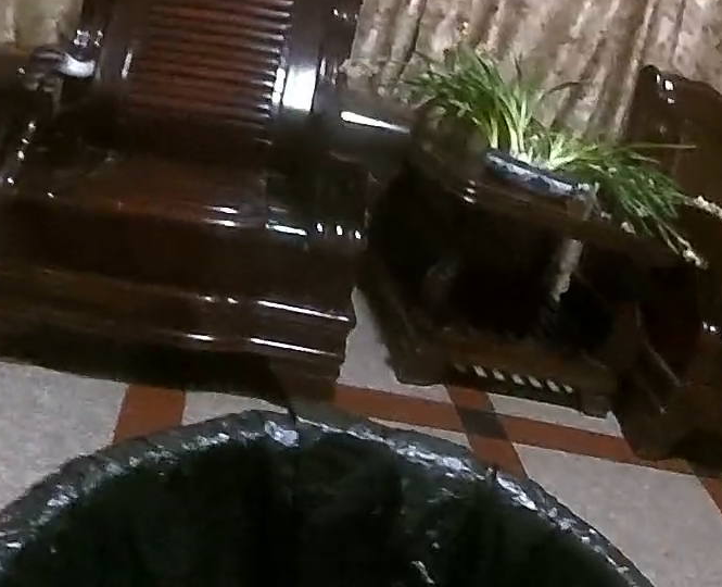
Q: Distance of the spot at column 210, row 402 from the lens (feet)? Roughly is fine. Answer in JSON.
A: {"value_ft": 4}
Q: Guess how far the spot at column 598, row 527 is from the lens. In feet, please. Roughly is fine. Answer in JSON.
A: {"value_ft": 4}
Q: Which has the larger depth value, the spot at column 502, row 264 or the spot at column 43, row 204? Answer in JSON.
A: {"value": "spot at column 502, row 264"}
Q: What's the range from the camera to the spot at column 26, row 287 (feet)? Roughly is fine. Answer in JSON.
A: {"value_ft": 4}
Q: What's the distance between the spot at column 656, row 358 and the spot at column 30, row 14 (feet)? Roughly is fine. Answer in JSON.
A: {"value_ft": 6}
